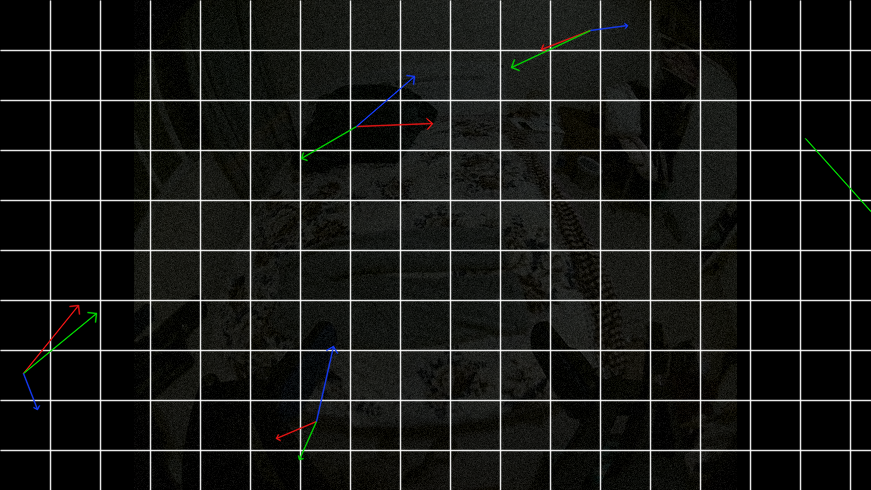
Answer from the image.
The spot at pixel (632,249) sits 137 cm from the camera.
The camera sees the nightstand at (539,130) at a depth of 152 cm.
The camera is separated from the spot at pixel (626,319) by 108 cm.
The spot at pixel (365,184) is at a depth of 112 cm.
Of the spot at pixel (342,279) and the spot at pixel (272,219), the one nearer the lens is the spot at pixel (342,279).
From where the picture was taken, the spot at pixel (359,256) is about 84 cm away.
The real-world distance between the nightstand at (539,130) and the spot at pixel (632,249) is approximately 124 cm.
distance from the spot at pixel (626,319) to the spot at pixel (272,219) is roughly 222 cm
